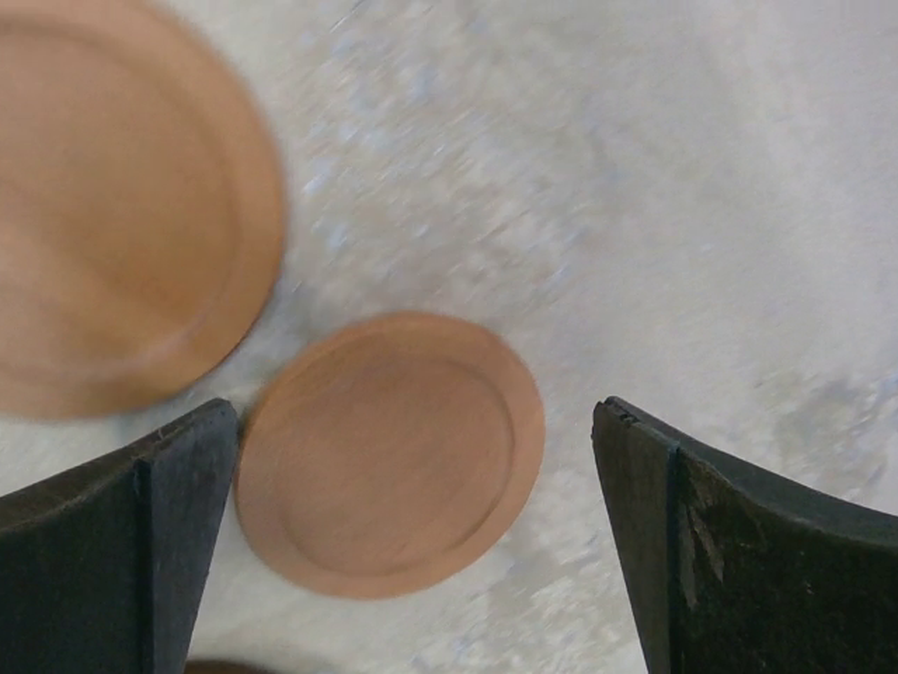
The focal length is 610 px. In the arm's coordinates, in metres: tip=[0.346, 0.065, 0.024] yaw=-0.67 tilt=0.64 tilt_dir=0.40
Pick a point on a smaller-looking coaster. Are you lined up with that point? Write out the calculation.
Smaller-looking coaster: at (389, 450)
Where the gripper would land if it went straight down: (396, 388)
Offset right in the image ≈ -0.001 m
Offset up in the image ≈ -0.019 m
Image right, in the arm's axes = (cos(yaw), sin(yaw)) = (cos(-0.67), sin(-0.67)) = (0.784, -0.621)
Image up, in the arm's axes = (-sin(yaw), cos(yaw)) = (0.621, 0.784)
Move = offset right × image right + offset up × image up = -0.001 × (0.784, -0.621) + (-0.019) × (0.621, 0.784) = (-0.013, -0.014) m
Target = tip + move = (0.346, 0.065) + (-0.013, -0.014) = (0.333, 0.051) m
Length of the move = √((-0.013)² + (-0.014)²) = 0.019 m
Lined up (within 0.02 m)? 0.019 < 0.02, so yes
